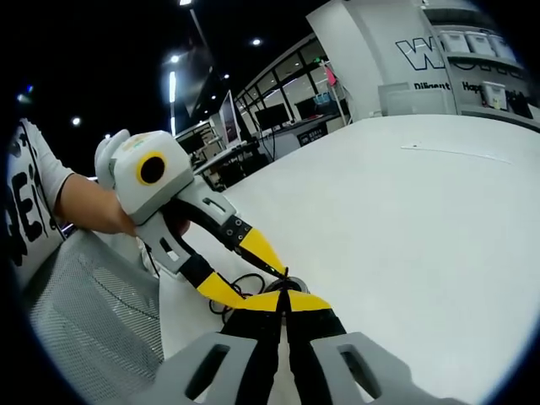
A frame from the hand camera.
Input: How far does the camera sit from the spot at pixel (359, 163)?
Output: 354mm.
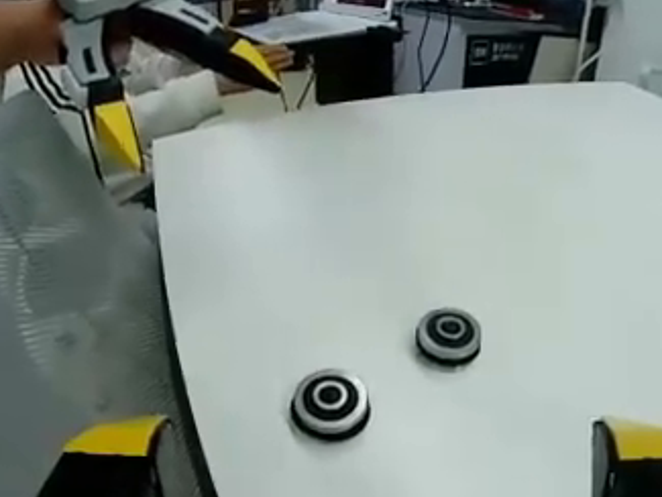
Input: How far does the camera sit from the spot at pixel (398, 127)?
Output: 602mm.
